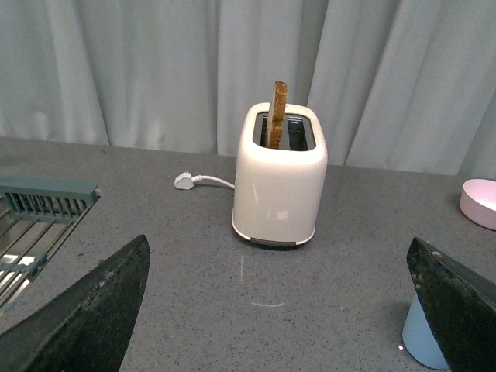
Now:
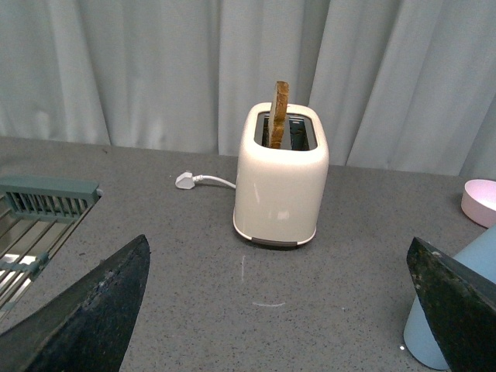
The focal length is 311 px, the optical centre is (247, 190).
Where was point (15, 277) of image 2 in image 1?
[13, 278]
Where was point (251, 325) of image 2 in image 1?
[250, 325]
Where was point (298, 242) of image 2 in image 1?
[297, 243]
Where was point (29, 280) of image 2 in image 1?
[27, 280]
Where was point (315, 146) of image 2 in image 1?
[314, 146]
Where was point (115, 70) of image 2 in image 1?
[113, 70]
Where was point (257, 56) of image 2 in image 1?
[256, 56]
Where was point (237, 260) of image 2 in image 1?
[236, 261]
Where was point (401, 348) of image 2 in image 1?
[400, 348]
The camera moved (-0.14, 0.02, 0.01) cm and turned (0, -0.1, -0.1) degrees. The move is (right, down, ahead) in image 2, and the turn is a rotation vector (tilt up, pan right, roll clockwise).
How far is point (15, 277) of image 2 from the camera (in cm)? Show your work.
Same point in image 1: (13, 278)
Lens distortion: small
Without the rotation = (13, 278) rotated by (0, 0.1, 0.1) degrees = (14, 277)
Shift in x = 14 − 15 = -1 px, too small to triangulate
Depth ≈ 45.2 cm
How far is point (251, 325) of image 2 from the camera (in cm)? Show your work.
Same point in image 1: (250, 325)
Lens distortion: small
Without the rotation = (250, 325) rotated by (0, 0.1, 0.1) degrees = (250, 325)
Shift in x = 250 − 251 = -1 px, too small to triangulate
Depth ≈ 37.9 cm
